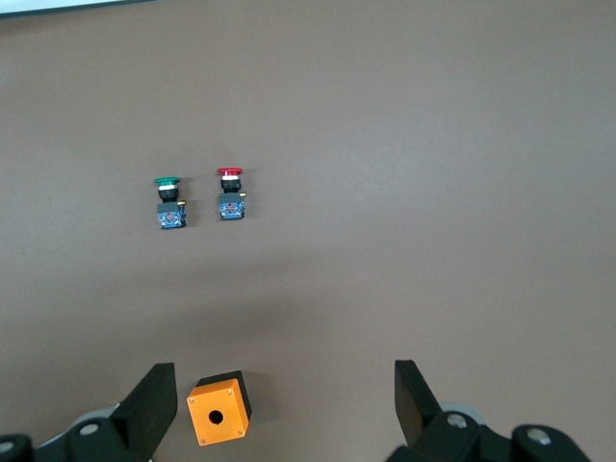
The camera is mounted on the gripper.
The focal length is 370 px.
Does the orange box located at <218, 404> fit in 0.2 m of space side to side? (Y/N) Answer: Y
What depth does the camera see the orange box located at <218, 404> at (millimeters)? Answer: ~550 mm
